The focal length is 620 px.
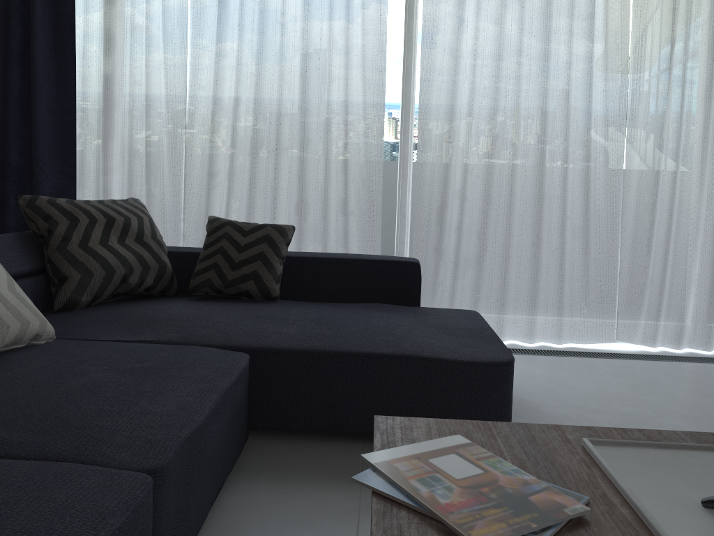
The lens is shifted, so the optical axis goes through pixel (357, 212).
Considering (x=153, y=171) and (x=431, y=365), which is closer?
(x=431, y=365)

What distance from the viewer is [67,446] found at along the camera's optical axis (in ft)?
3.85

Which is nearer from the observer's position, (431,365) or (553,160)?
(431,365)

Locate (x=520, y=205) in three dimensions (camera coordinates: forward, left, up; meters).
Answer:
(3.38, -0.90, 0.04)

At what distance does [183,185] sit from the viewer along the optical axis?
3455 millimetres

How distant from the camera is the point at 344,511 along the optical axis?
5.11 feet

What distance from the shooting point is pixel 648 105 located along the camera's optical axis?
3.33m

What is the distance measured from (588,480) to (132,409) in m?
0.94

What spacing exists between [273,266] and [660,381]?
1812 mm

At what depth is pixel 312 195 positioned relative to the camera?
11.3 ft

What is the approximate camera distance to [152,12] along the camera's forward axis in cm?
340

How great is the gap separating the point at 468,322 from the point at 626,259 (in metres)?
1.38

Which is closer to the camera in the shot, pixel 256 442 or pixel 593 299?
pixel 256 442

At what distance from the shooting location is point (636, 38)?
129 inches

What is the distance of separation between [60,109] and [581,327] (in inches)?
122

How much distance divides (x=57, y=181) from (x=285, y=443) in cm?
225

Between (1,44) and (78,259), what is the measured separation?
177 centimetres

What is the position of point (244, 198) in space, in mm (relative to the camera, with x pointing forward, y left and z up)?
(3467, 634, 81)

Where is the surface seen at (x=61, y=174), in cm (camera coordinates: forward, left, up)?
(343, 164, 21)

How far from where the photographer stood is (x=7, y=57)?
339cm

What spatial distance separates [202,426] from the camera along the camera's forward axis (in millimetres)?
1362
